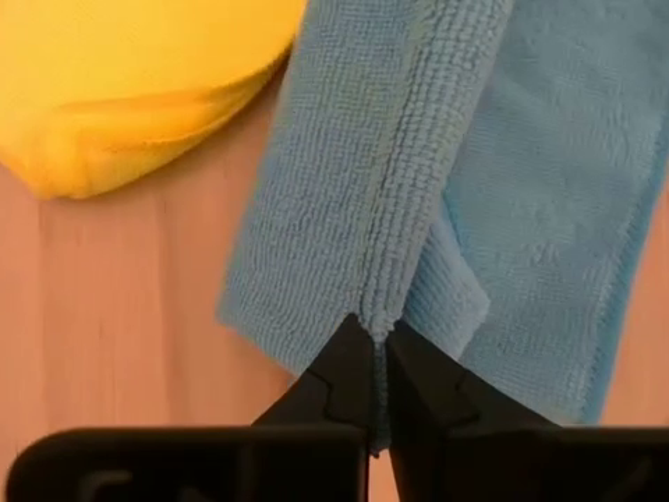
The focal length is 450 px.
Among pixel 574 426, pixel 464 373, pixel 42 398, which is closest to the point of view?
pixel 464 373

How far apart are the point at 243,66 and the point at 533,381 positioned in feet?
0.475

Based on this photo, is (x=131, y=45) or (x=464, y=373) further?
(x=131, y=45)

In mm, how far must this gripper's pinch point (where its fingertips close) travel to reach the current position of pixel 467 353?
55

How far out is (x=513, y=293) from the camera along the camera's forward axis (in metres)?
0.150

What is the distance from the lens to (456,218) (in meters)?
0.152

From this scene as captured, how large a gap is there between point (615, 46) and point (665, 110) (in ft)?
0.090

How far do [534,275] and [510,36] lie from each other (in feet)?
0.266

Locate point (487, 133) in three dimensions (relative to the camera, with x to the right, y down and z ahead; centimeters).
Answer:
(5.2, -4.0, 15.4)

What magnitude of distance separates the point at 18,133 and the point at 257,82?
0.089 meters

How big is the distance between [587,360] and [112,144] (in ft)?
0.578

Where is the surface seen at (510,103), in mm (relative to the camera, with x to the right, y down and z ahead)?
(60, -50, 153)

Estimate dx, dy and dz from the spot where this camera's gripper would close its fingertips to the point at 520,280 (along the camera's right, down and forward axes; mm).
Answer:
(51, -9, 41)

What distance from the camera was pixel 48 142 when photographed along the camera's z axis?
158 millimetres

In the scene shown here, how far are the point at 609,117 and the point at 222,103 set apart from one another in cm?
13.2

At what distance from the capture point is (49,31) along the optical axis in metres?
0.164

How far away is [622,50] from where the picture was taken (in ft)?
0.497

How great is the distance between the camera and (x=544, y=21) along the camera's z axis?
0.152 meters

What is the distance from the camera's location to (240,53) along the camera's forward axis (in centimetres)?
15.8

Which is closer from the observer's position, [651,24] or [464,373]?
[464,373]

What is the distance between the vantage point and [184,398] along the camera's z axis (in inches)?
6.39

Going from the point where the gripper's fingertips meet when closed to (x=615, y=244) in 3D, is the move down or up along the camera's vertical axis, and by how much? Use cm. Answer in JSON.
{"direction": "up", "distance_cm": 2.1}

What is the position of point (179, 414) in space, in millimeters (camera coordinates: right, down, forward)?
(-56, 59, 162)

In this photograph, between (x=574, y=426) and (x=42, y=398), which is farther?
(x=42, y=398)

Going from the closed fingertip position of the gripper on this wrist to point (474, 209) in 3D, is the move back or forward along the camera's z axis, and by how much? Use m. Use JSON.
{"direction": "forward", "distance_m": 0.044}

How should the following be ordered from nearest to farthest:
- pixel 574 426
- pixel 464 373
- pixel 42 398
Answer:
pixel 464 373 < pixel 574 426 < pixel 42 398

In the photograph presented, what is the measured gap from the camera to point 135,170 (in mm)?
159
